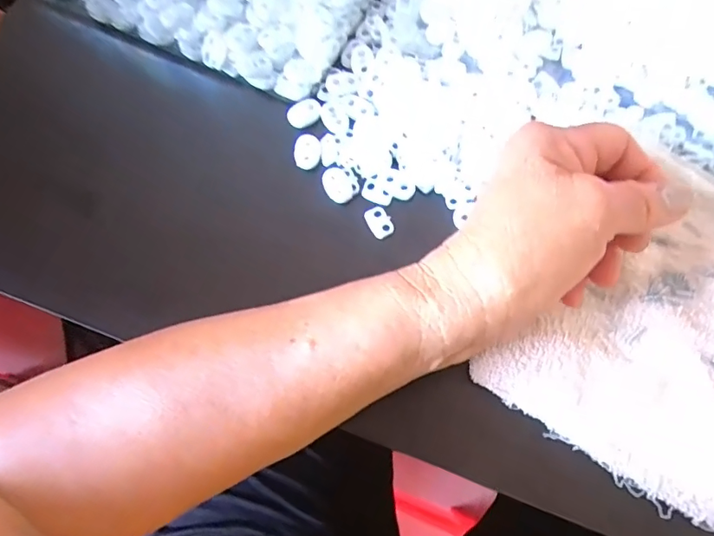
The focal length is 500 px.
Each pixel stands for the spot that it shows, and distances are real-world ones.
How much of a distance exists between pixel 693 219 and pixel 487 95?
0.461 feet

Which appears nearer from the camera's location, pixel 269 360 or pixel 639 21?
pixel 269 360

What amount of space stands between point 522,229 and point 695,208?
157 millimetres

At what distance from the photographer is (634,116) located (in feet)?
1.01

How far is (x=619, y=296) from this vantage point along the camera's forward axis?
0.27 m

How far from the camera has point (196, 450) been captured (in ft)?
0.69

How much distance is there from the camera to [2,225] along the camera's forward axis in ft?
2.11

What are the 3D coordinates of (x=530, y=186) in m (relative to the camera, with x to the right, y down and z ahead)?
(0.070, -0.033, 0.201)

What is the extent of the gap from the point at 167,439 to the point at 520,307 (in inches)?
6.04

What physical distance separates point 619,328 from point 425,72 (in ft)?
0.64

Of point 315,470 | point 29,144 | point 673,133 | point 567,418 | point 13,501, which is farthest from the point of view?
point 29,144

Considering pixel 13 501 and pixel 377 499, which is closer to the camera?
pixel 13 501

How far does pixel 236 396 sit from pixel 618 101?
285 millimetres

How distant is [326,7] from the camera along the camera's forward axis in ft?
1.08

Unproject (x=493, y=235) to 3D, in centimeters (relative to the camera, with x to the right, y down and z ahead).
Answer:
(5.5, -1.3, 20.0)

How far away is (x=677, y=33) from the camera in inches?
12.93

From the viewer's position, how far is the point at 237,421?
0.21m

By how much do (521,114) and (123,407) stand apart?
0.893 ft

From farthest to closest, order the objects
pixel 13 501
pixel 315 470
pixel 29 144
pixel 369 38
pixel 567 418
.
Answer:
pixel 29 144 → pixel 315 470 → pixel 369 38 → pixel 567 418 → pixel 13 501

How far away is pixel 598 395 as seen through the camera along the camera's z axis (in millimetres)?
245

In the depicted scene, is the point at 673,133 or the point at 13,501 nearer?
the point at 13,501

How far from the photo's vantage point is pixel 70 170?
2.160 ft

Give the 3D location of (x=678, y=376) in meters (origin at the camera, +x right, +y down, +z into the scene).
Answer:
(0.162, 0.055, 0.250)
